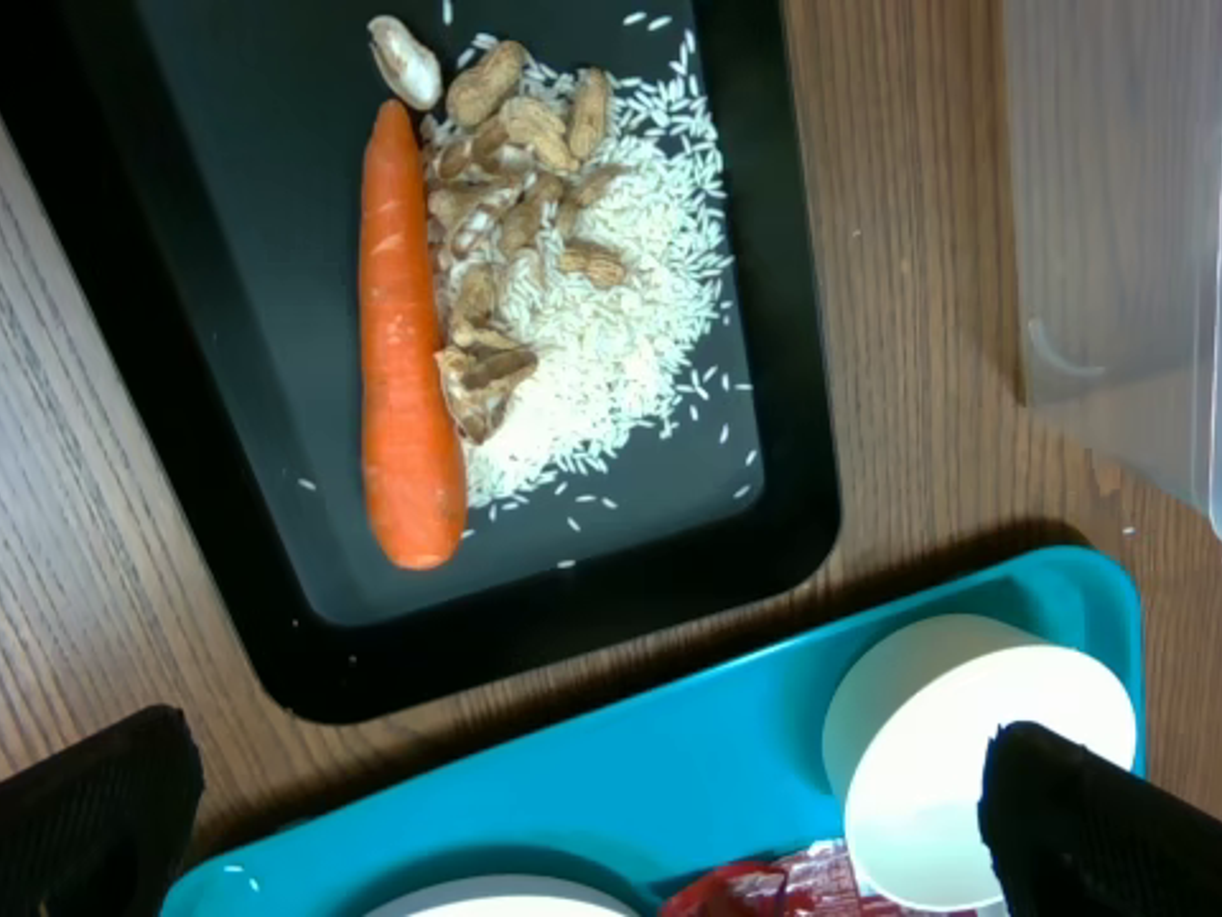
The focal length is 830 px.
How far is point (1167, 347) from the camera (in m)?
0.227
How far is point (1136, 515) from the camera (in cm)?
34.5
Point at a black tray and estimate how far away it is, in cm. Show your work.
Pixel: (187, 105)
Opposite edges: (121, 364), (810, 277)
Size in pixels = sqrt((810 - 121)^2 + (364 - 277)^2) = 694 px
Real size: about 19.3 cm
Depth = focal length * real size / size in pixels = 830 * 19.3 / 694 = 23.1 cm
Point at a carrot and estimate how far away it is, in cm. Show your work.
Pixel: (413, 449)
Opposite edges: (404, 108), (417, 568)
Size in pixels = sqrt((417 - 404)^2 + (568 - 108)^2) = 460 px
Real size: about 13.3 cm
Depth = focal length * real size / size in pixels = 830 * 13.3 / 460 = 24.0 cm
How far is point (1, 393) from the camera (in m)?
0.242
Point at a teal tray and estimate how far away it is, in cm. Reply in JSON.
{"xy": [660, 788], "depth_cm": 34.0}
